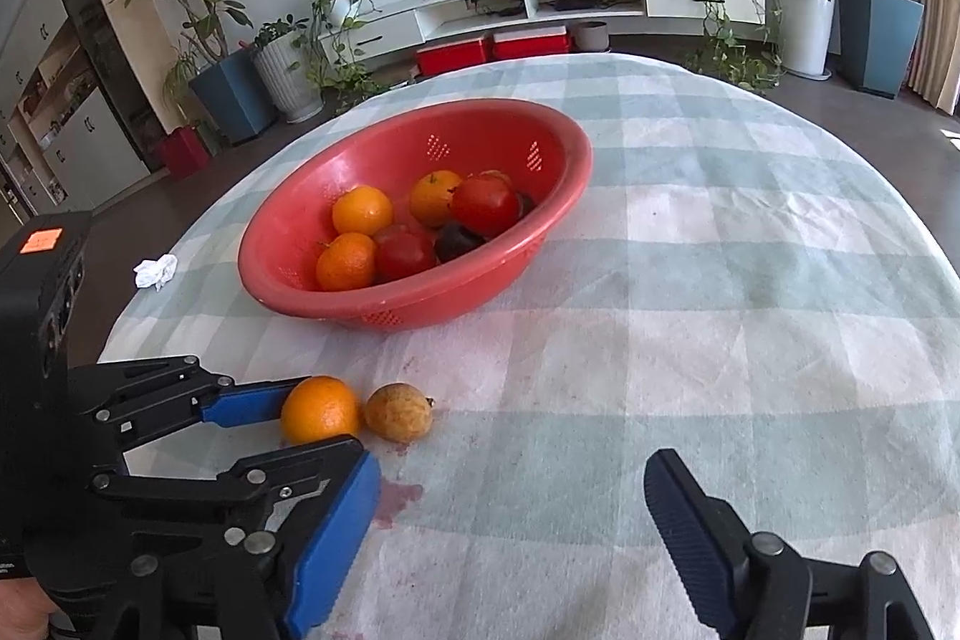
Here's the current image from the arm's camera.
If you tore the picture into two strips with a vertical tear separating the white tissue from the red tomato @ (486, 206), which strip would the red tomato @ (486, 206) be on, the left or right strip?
right

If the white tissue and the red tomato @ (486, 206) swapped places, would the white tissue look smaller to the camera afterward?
no

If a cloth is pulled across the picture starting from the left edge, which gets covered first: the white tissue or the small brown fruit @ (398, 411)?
the white tissue

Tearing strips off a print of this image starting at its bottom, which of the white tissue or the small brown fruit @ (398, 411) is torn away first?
the small brown fruit

